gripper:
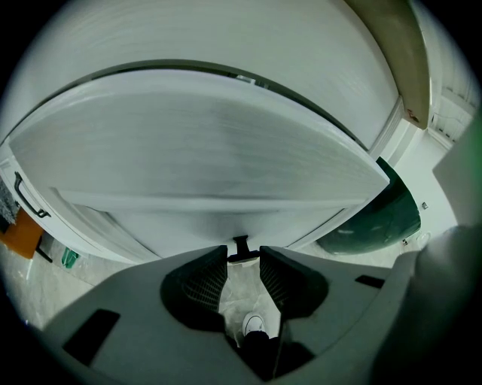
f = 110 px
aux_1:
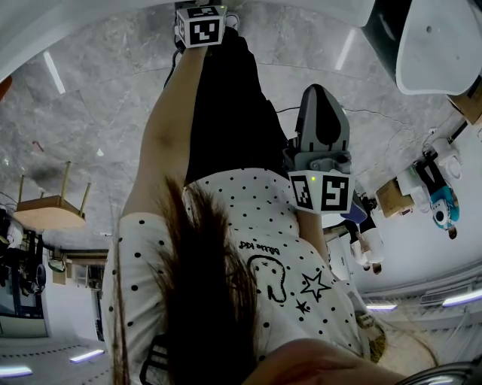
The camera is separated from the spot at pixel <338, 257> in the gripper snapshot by 0.611 m.
